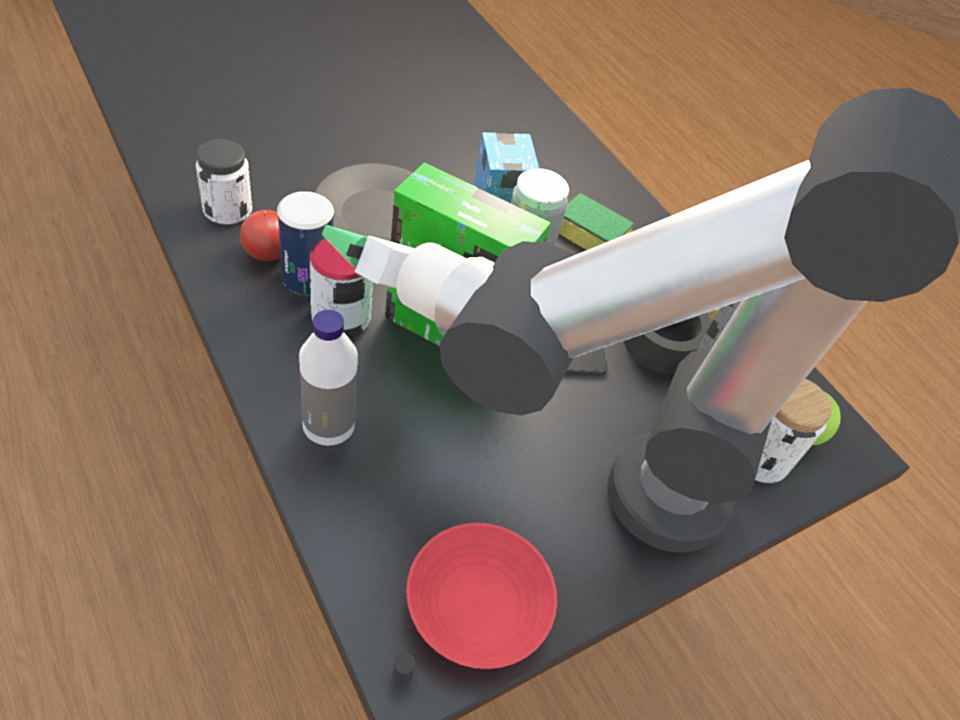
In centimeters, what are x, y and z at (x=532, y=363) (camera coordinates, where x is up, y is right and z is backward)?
(-0.3, 4.3, -66.2)

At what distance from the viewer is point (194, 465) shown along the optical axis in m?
1.577

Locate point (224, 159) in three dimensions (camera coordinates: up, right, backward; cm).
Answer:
(25.7, -32.8, -104.1)

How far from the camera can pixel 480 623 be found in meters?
0.804

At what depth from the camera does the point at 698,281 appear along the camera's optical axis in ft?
2.010

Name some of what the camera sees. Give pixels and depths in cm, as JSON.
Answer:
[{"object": "can", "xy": [301, 236], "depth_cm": 96.5}, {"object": "jar", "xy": [223, 181], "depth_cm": 104.6}]

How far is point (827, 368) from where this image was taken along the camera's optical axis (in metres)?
1.982

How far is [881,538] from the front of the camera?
1.694m

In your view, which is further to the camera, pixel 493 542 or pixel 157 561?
pixel 157 561

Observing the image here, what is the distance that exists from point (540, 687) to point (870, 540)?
0.785 meters

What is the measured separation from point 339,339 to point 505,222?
0.728 feet

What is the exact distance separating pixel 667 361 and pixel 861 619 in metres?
0.889

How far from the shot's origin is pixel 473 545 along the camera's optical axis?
2.771ft

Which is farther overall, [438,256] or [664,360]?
[664,360]

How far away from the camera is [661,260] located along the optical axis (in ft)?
2.038

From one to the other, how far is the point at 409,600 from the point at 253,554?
0.791 metres

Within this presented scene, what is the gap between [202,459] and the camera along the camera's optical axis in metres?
1.587

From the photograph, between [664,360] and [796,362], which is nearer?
[796,362]
